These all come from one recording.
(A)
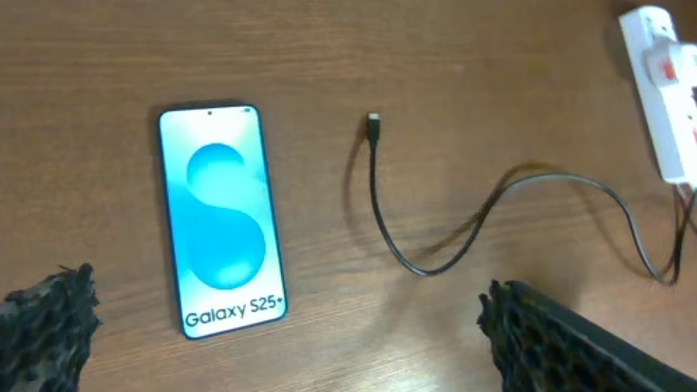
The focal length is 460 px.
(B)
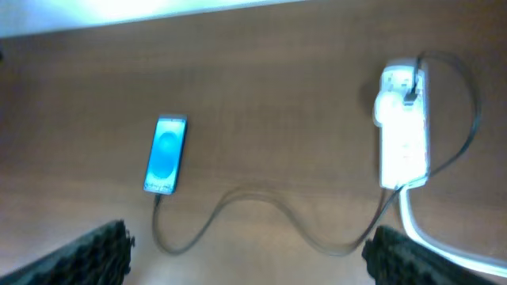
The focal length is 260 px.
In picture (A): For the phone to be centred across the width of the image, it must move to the right.
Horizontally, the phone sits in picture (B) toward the left.
